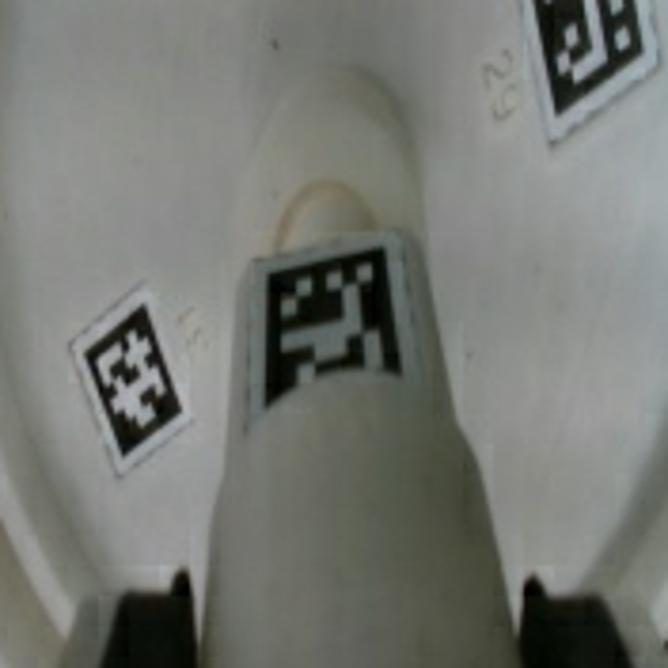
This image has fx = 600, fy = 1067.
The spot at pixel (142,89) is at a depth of 0.15 meters.
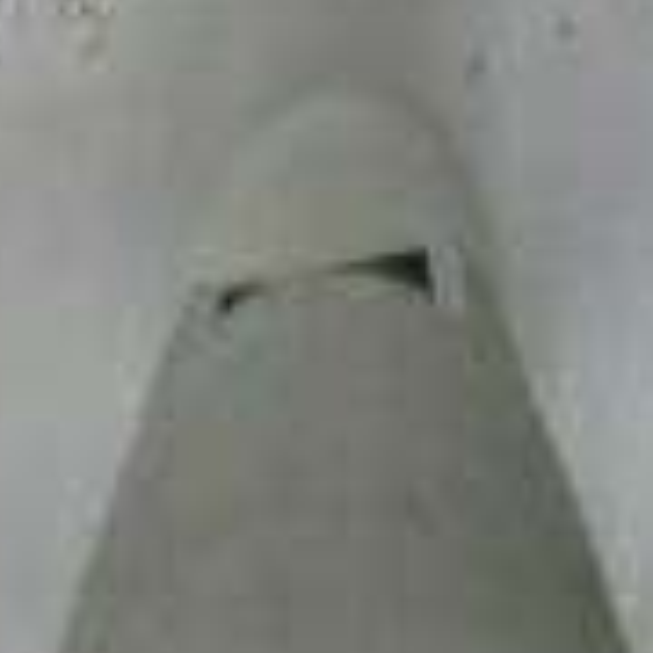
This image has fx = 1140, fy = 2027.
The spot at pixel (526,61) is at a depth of 0.15 meters.
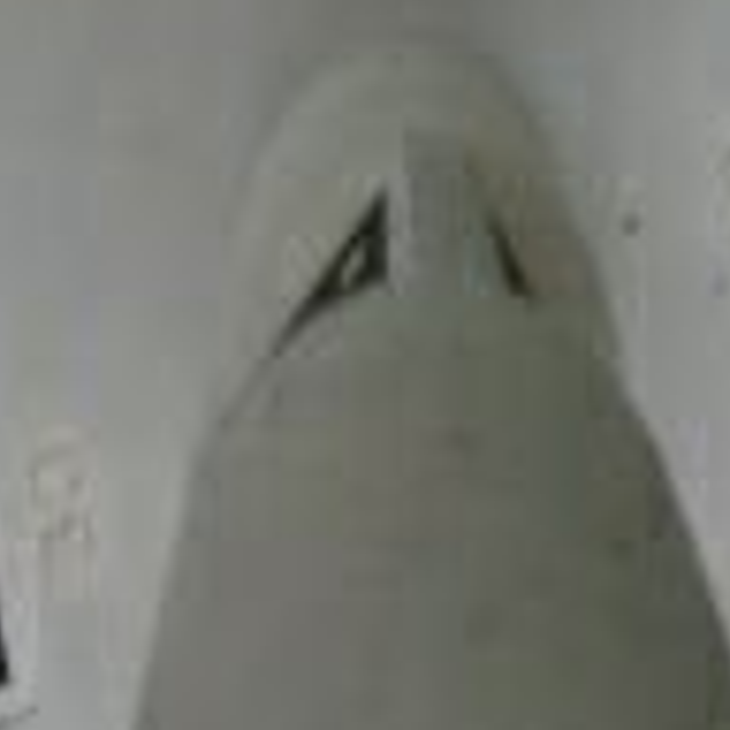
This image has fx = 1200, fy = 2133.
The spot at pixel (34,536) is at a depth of 0.15 meters.
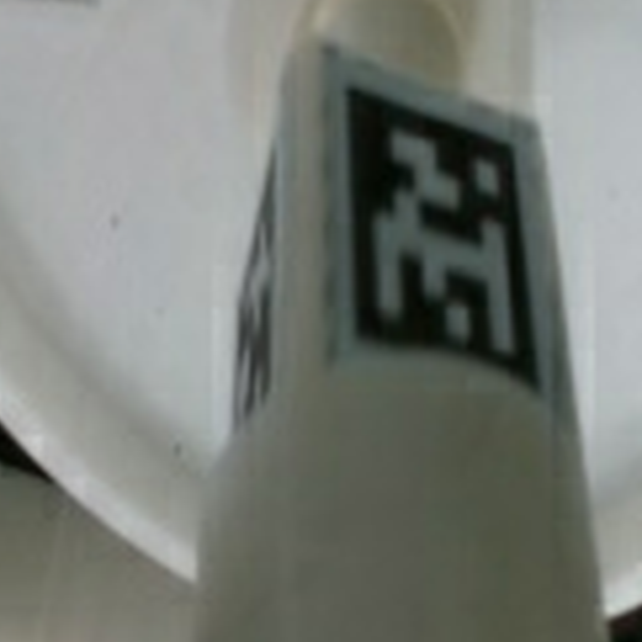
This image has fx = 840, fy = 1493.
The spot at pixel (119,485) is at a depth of 0.19 meters.
